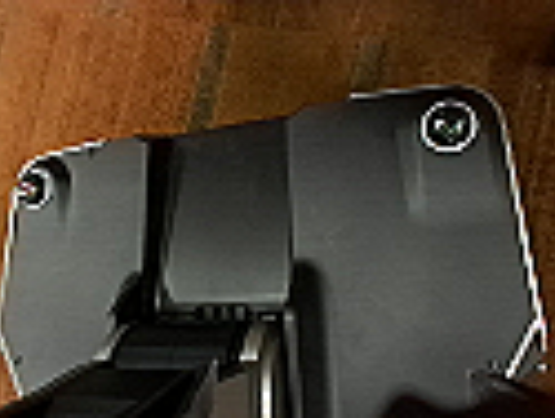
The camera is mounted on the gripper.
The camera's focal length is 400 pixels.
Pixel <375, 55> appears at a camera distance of 72.7 cm.
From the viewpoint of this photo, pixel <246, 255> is 48.1 cm away.
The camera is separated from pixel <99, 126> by 89.0 cm.
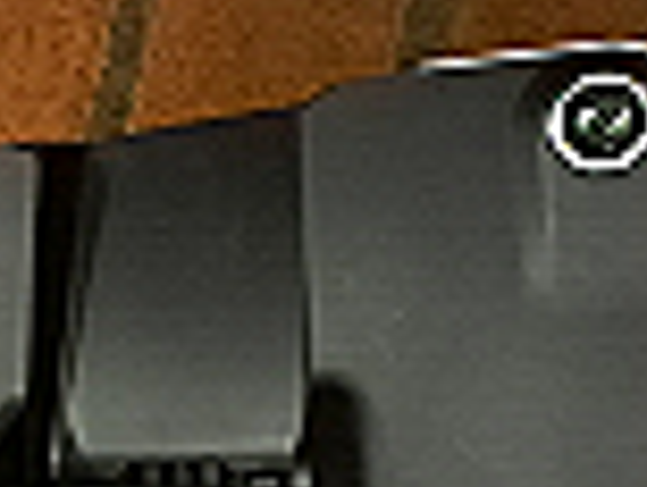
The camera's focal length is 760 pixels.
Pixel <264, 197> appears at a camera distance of 50.3 cm.
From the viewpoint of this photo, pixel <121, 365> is 49.9 cm away.
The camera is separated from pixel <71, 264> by 52.7 cm.
